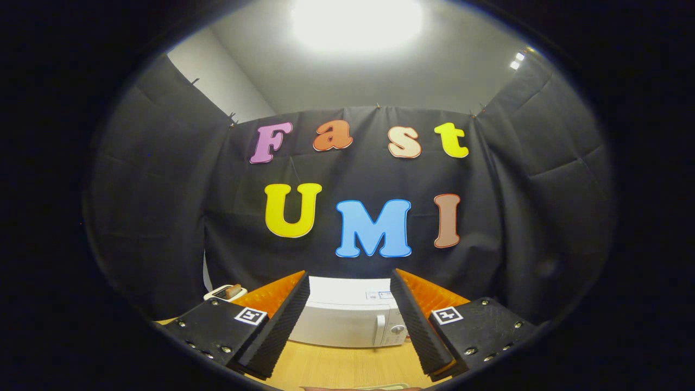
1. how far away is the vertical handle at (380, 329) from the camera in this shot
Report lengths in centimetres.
about 36.7 centimeters
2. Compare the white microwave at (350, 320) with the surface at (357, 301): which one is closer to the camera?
the white microwave at (350, 320)
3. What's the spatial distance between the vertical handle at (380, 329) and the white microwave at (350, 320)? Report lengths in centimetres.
about 9.2 centimeters
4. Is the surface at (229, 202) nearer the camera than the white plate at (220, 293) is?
no
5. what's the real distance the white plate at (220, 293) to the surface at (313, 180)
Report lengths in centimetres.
about 75.0 centimeters
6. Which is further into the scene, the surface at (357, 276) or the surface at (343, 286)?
the surface at (357, 276)
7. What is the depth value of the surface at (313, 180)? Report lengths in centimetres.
about 86.5 centimeters
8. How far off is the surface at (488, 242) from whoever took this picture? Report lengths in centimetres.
about 68.2 centimeters
